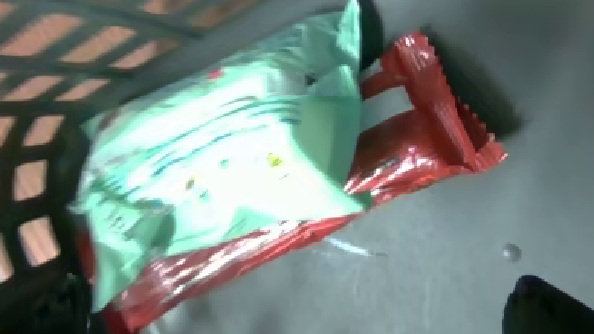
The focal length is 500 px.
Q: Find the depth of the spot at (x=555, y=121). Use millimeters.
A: 159 mm
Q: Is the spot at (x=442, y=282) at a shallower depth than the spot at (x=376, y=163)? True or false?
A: False
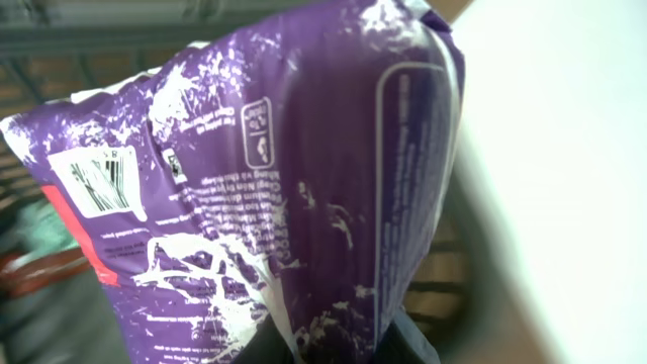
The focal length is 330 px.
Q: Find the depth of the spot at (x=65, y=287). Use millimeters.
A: 347 mm
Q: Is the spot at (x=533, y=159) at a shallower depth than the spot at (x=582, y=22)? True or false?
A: False
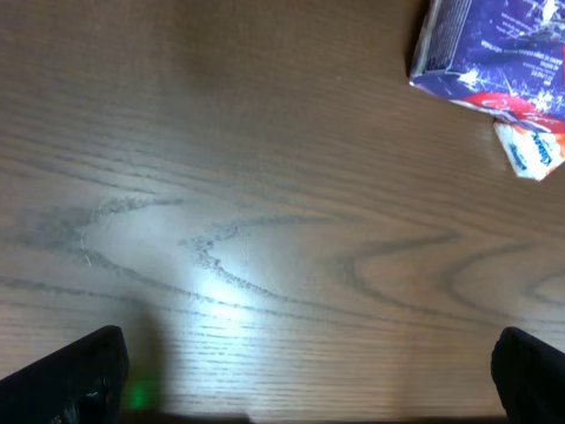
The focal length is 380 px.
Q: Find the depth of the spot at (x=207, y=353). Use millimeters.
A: 304 mm
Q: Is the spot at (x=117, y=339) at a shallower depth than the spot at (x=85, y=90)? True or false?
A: True
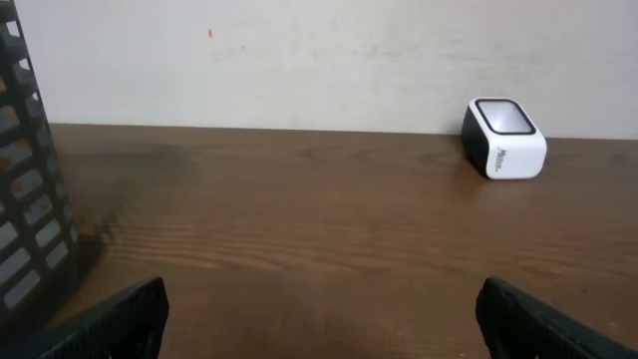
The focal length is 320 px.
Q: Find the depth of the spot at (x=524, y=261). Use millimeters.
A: 335 mm
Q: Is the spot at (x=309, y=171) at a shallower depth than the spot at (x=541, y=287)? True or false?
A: False
